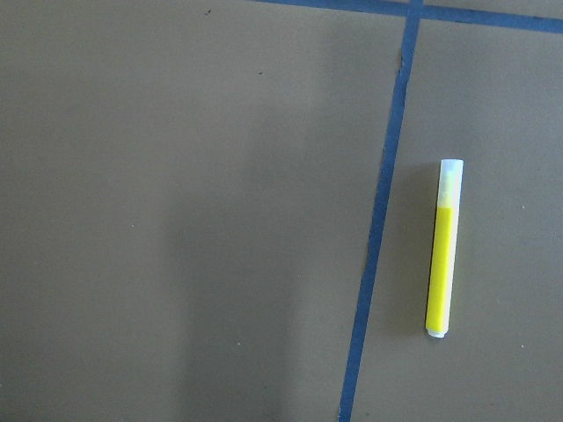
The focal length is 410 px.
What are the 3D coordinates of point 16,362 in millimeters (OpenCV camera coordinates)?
(-234, 135, 356)

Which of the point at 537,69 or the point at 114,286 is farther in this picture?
the point at 114,286

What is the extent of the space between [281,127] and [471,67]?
0.487ft

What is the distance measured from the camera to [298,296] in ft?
1.066

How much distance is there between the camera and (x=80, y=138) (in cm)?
34.2

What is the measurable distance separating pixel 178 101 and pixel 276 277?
0.537ft

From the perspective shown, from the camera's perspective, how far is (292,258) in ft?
1.064

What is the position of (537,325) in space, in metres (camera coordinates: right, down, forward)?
(0.192, 0.087, 0.305)

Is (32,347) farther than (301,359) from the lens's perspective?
Yes

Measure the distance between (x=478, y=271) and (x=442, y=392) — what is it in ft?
0.322

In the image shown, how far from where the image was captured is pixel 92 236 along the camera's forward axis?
1.128ft

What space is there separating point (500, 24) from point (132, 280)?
1.151ft

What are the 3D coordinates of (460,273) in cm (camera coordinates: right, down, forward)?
(13.6, 4.9, 31.0)

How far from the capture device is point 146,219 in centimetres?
33.8

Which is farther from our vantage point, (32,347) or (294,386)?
(32,347)

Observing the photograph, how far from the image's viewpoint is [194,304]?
0.335 m

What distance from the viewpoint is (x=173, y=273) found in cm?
33.6

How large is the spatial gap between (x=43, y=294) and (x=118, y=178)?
4.80 inches

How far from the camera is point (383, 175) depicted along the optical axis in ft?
1.029

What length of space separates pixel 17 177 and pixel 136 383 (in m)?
0.205

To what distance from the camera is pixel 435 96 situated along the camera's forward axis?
0.307 meters
